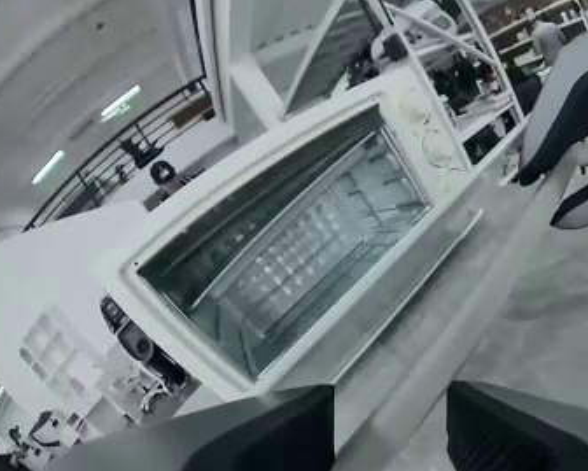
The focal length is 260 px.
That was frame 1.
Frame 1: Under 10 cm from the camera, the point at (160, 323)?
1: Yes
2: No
2
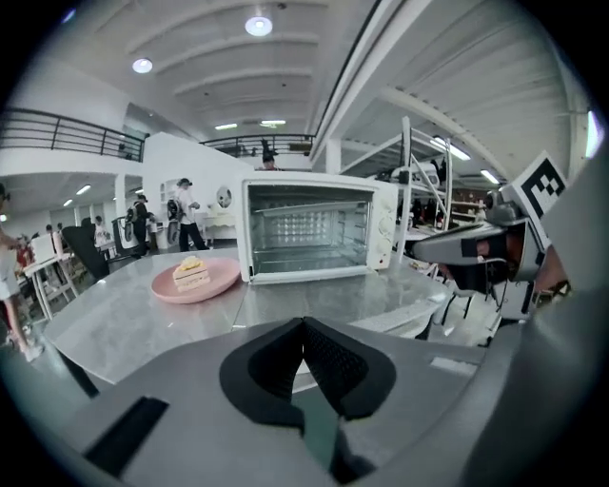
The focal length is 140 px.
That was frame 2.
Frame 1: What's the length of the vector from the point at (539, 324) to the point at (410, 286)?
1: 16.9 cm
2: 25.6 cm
1
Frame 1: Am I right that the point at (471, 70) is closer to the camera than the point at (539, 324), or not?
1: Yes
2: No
2
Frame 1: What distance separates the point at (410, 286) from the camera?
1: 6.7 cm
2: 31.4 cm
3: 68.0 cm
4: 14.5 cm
2
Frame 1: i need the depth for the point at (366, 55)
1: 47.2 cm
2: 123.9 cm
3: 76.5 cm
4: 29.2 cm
2
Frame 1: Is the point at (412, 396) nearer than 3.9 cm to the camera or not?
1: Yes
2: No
2
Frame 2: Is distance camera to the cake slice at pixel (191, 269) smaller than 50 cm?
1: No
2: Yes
2
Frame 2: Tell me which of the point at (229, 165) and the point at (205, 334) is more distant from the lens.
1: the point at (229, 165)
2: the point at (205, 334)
1
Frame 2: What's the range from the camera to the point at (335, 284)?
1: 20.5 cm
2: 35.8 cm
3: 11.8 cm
2
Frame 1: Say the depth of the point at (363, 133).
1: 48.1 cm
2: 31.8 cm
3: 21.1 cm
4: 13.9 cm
2
